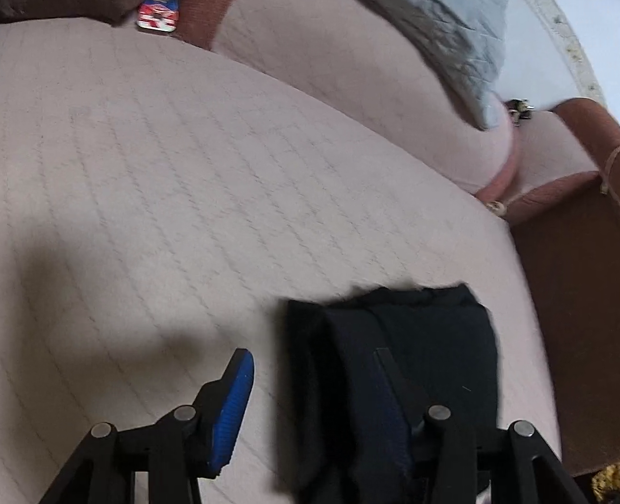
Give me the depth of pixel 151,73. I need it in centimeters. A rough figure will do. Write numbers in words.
twenty-four centimetres

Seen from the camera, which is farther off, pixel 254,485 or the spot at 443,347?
the spot at 443,347

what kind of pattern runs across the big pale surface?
quilted stitched lines

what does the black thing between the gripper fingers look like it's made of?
soft fabric

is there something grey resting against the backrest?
yes, a grey cushion-like thing is leaning there.

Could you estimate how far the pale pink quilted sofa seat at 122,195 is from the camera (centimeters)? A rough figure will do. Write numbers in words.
seventeen centimetres

